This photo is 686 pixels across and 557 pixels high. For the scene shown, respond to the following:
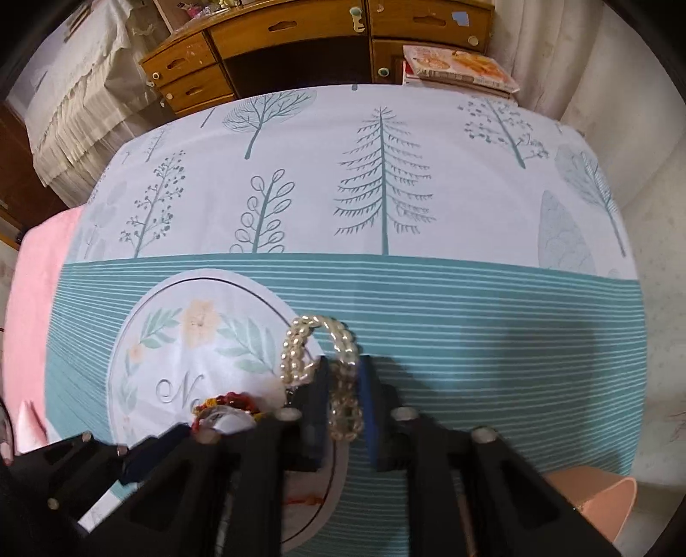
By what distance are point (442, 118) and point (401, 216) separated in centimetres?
11.6

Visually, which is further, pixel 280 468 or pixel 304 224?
pixel 304 224

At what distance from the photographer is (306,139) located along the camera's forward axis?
0.596 feet

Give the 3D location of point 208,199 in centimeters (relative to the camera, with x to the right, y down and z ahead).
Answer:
(-10.7, -7.6, 17.7)

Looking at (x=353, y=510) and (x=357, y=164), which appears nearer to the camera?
(x=353, y=510)

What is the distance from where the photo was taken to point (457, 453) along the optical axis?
0.062 m

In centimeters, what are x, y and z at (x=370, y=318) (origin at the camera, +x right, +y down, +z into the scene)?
(1.4, 1.2, 13.6)

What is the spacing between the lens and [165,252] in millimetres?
169

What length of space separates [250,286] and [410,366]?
101mm

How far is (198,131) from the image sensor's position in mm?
214

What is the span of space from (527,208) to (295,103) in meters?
0.222

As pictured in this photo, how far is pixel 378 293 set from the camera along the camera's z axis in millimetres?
139

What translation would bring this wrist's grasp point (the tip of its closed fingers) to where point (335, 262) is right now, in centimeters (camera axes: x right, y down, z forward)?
(-0.6, -5.5, 1.8)

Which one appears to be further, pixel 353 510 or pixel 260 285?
pixel 260 285

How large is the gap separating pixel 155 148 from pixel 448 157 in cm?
32.5

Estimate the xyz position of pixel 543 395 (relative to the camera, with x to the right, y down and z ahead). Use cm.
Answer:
(11.4, 5.7, 10.9)

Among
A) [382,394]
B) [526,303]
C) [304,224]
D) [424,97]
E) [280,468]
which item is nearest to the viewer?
[280,468]

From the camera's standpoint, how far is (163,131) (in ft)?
0.770

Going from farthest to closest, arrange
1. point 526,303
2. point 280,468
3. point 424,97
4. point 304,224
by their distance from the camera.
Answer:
point 424,97 > point 304,224 > point 526,303 > point 280,468

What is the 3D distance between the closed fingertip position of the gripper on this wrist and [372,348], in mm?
16

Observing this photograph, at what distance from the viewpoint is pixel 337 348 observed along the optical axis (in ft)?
0.426

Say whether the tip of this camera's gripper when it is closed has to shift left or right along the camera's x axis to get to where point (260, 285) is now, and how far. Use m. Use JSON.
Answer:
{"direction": "left", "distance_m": 0.050}

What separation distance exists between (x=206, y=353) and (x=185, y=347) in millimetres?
19

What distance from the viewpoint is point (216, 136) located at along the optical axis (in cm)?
20.3

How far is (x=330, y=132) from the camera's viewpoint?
0.181 m

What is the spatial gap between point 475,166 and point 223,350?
0.209 meters

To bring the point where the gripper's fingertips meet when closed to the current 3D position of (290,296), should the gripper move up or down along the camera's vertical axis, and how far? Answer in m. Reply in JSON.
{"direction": "up", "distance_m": 0.036}
